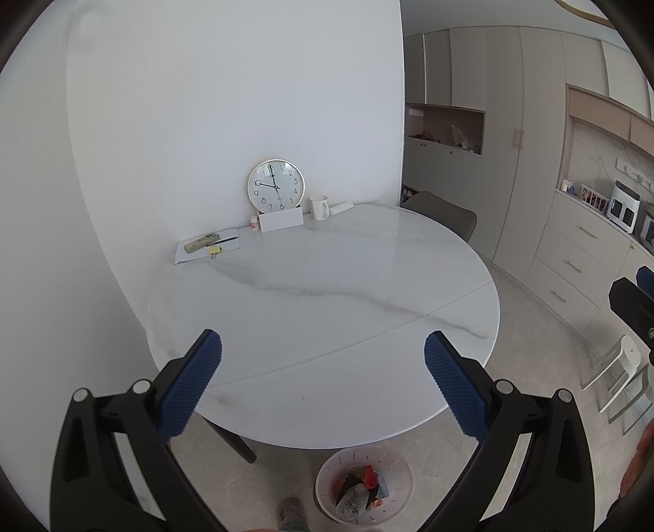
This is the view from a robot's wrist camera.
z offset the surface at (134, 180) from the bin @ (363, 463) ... 6.3 inches
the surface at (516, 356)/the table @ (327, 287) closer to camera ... the table @ (327, 287)
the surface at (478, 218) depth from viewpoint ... 81.6 inches
